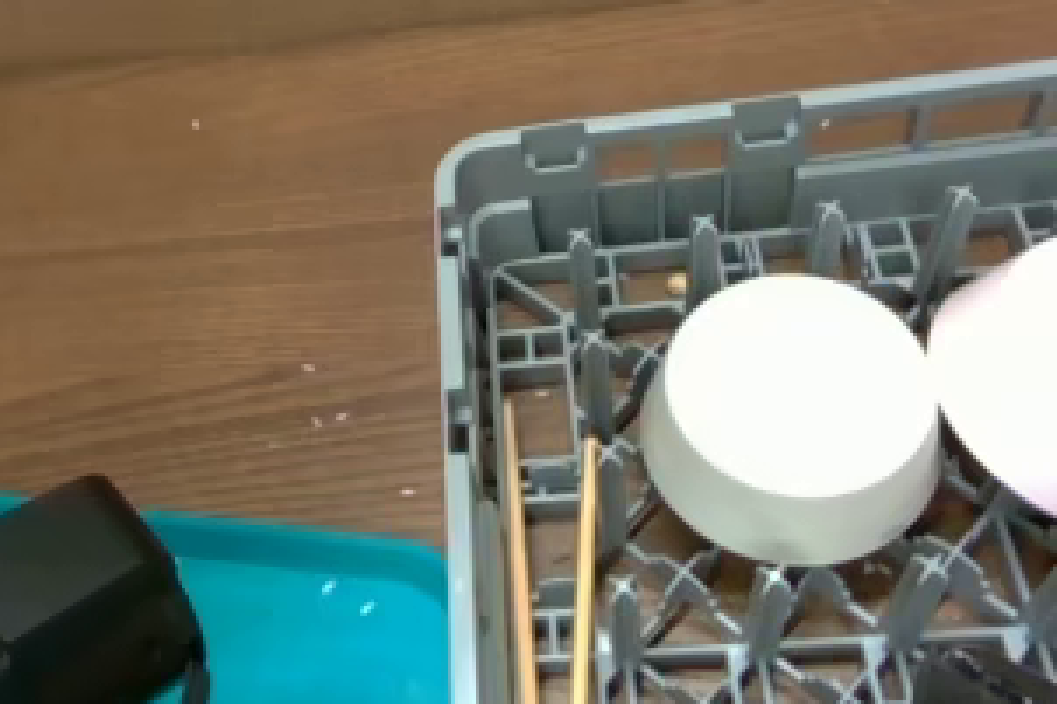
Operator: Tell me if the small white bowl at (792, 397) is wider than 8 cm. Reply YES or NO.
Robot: YES
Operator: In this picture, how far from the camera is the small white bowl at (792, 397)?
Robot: 42.8 cm
